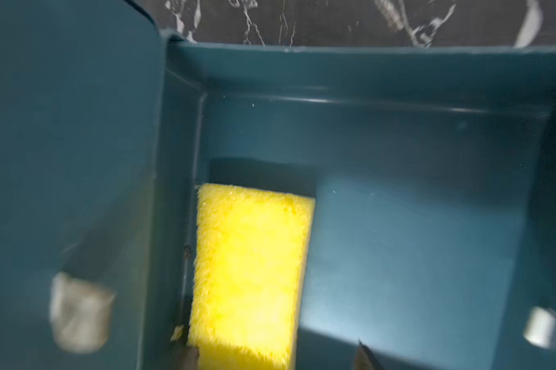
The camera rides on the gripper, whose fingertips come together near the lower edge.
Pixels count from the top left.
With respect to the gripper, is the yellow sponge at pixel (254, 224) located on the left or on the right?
left
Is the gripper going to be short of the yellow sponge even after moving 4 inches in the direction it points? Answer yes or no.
no
